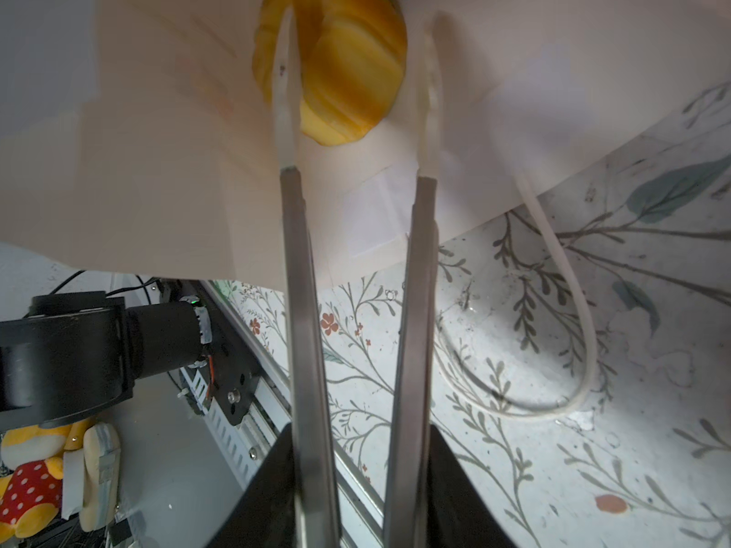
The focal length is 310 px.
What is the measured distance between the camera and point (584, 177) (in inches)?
5.03

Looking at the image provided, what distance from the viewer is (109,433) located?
52.8 centimetres

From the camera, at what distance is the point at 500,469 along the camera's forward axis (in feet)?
0.509

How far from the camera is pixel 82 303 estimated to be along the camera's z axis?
22.3cm

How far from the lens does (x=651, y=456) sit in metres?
0.121

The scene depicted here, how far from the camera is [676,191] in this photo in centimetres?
11.2

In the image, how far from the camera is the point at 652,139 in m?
0.115

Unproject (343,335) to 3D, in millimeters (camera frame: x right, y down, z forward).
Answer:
(-15, 40, 214)

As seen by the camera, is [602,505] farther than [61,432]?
No

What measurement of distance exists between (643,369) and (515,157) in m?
0.096

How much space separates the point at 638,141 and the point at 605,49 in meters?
0.038

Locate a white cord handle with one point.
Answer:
[577,287]

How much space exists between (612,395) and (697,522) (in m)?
0.045

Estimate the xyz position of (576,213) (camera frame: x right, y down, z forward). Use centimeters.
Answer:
(9.0, -2.4, 13.0)

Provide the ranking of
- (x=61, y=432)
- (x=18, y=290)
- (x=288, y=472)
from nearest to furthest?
(x=288, y=472) → (x=18, y=290) → (x=61, y=432)

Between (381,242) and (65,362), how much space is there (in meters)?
0.229

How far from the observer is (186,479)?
378mm

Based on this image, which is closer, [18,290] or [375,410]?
[375,410]

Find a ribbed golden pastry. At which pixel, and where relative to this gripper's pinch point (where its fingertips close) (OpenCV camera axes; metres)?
(344,86), offset (-0.008, -0.132, 0.048)
